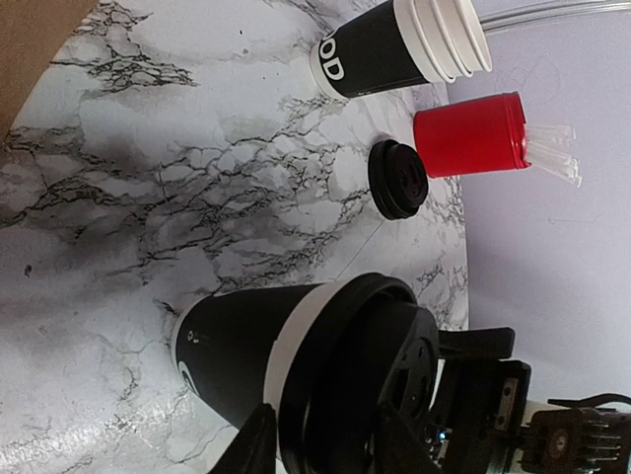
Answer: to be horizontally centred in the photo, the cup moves left.
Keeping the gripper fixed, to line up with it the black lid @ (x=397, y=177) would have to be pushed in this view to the left.
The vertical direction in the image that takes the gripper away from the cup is down.
